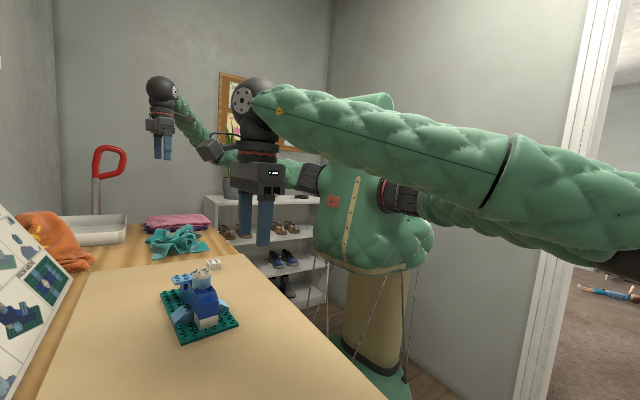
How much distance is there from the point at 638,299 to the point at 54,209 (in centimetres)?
455.1

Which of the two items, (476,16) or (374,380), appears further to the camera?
(476,16)

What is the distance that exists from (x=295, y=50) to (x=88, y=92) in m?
1.324

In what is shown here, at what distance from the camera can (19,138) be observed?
0.890m

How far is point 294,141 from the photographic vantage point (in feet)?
1.216

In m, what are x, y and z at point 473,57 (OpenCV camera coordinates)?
(0.720, -0.668, 1.226)

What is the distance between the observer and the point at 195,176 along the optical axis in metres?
1.718

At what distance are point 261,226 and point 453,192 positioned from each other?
26.8 centimetres

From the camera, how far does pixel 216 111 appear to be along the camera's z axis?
1.731 m

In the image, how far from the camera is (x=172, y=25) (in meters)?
1.528

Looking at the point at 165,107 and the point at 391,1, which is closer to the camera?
the point at 165,107

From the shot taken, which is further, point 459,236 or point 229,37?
point 229,37

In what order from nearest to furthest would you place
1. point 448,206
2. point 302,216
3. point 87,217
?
1. point 448,206
2. point 87,217
3. point 302,216

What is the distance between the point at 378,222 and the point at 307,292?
1.425m

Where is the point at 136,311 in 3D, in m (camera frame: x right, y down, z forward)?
(-0.351, 0.213, 0.500)

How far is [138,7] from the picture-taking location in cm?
143.1

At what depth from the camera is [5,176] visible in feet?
2.601

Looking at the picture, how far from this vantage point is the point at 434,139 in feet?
0.915

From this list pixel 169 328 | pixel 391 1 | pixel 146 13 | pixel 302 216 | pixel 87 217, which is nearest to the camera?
pixel 169 328

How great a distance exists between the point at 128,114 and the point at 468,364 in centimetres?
221.3

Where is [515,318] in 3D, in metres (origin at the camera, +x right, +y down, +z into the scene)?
(0.822, 0.498, 1.099)

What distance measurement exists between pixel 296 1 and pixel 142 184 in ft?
5.495

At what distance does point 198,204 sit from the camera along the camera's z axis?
5.754 ft
